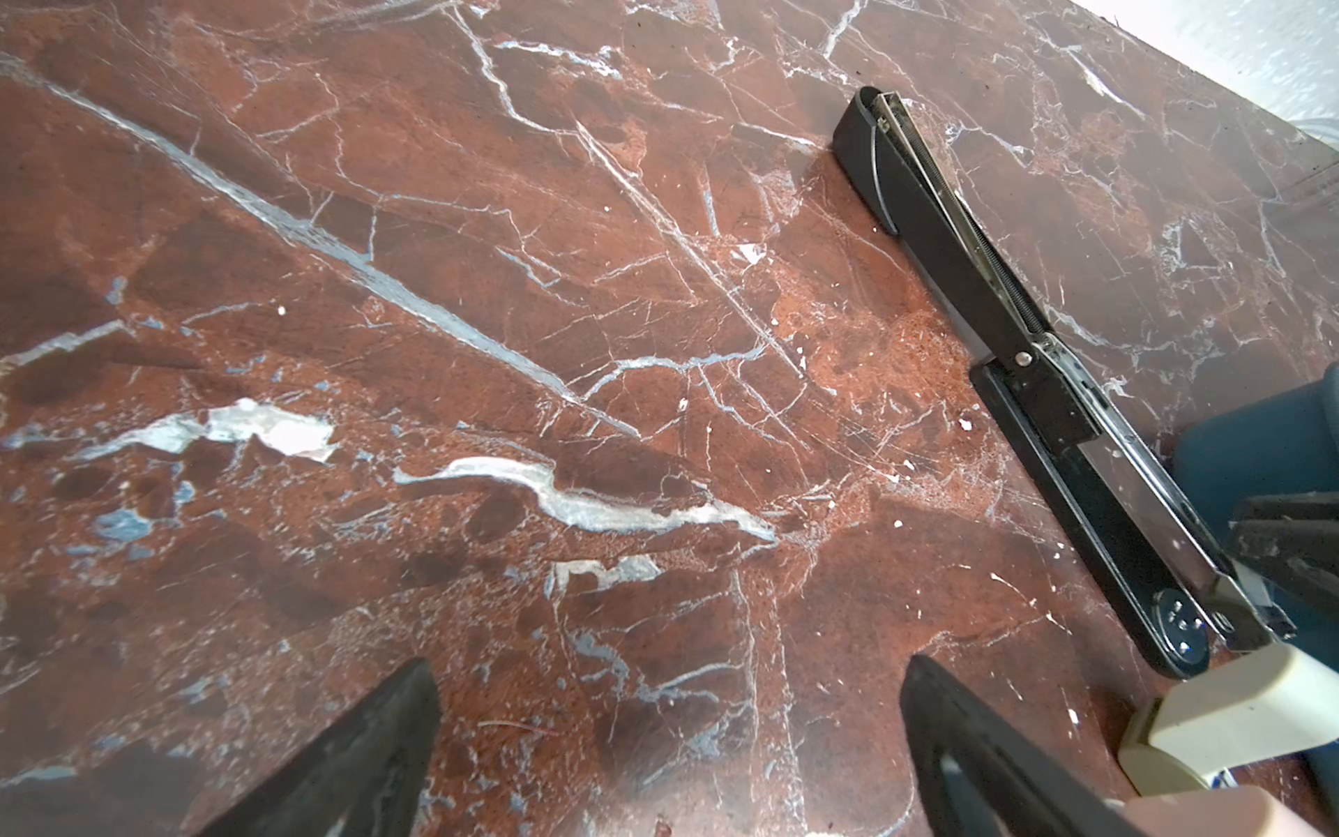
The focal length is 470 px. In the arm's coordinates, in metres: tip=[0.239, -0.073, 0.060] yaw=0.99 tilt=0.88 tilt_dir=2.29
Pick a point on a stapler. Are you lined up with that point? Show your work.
Stapler: pixel (1160, 565)
Spot straight below the gripper: (607, 663)
Gap right in the image ≈ 0.240 m
Gap up in the image ≈ 0.030 m
Image right, in the arm's axes = (cos(yaw), sin(yaw)) = (cos(0.99), sin(0.99)) = (0.549, 0.836)
Image up, in the arm's axes = (-sin(yaw), cos(yaw)) = (-0.836, 0.549)
Move = gap right * image right + gap up * image up = 0.240 * (0.549, 0.836) + 0.030 * (-0.836, 0.549) = (0.107, 0.217) m
Goal = tip + move = (0.239, -0.073) + (0.107, 0.217) = (0.346, 0.144) m
Distance to move = sqrt(0.107^2 + 0.217^2) = 0.242 m
Lined up (within 0.02 m)? 0.242 >= 0.02, so no
